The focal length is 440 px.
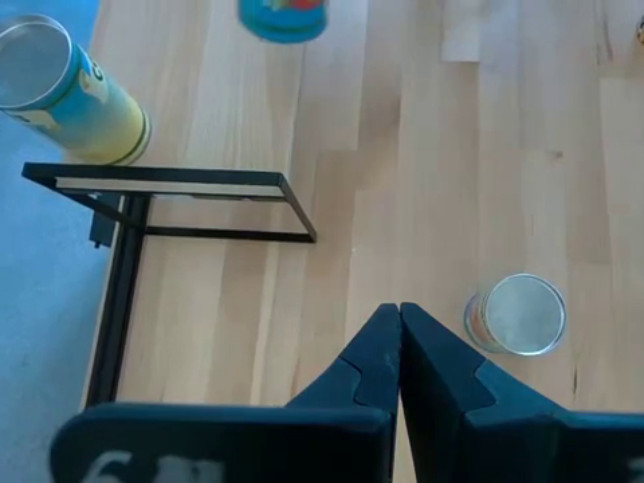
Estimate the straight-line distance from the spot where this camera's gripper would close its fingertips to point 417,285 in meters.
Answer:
0.368

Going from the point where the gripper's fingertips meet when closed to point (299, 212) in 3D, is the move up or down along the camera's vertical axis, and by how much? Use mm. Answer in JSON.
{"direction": "up", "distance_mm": 46}

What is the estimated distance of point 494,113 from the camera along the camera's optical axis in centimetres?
50.0

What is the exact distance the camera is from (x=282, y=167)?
358 mm

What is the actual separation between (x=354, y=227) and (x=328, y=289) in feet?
0.247

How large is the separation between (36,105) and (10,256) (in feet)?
4.928

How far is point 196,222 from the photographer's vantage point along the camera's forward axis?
51.6 cm

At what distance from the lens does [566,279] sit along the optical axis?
44.5 cm

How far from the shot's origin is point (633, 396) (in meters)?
0.409

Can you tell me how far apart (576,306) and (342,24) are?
0.438m

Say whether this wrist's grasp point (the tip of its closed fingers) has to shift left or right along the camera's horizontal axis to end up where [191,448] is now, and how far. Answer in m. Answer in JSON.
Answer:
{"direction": "left", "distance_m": 0.029}

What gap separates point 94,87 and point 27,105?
4.3 cm

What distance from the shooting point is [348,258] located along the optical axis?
48.2cm

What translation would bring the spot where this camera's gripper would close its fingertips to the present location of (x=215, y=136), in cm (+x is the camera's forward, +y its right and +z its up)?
(26.4, -10.7, 10.8)

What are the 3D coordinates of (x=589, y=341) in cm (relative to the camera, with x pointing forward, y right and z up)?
(42.7, 27.8, -10.4)

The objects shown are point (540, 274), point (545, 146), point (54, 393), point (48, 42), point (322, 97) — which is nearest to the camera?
point (48, 42)

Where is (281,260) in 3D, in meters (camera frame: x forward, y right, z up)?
(0.492, -0.045, -0.022)

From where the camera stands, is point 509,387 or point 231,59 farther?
point 231,59

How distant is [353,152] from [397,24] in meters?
0.183

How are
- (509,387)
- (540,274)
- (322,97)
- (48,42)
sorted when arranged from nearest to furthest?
(509,387) < (48,42) < (540,274) < (322,97)

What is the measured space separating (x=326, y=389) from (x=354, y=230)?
16.90 inches

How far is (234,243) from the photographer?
0.504m

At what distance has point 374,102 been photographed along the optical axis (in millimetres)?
523

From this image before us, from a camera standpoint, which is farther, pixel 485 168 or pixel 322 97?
pixel 322 97

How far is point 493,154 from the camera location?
0.488m

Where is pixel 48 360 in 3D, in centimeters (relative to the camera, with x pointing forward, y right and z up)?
(141.0, -85.0, -37.1)
